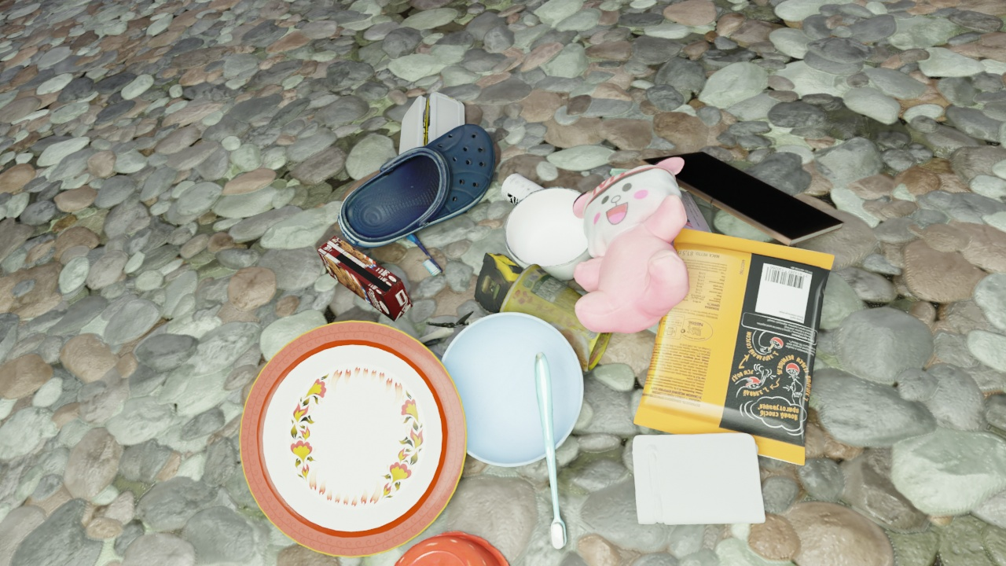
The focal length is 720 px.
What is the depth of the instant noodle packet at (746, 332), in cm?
72.9
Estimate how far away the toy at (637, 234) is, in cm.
76.3
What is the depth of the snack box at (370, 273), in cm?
92.8
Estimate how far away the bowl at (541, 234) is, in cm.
88.3
